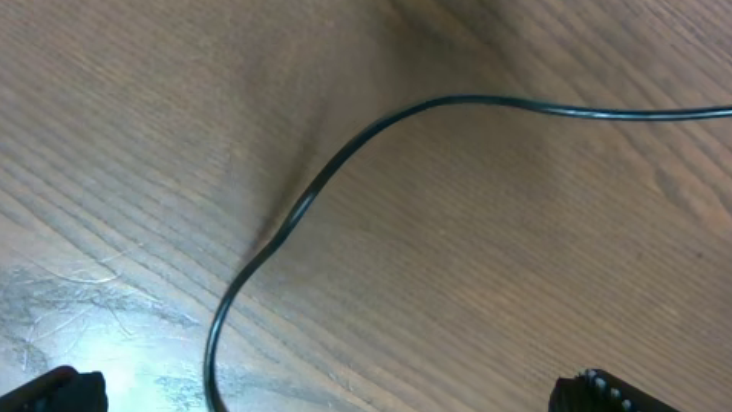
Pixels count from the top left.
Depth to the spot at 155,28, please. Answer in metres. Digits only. 0.230
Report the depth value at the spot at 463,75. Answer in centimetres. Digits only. 26.6
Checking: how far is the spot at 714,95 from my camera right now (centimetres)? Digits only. 30.2
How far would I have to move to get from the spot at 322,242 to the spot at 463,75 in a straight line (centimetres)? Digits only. 11.4
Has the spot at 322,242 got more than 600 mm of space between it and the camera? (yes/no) no
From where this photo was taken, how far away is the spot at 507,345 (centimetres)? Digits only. 26.6
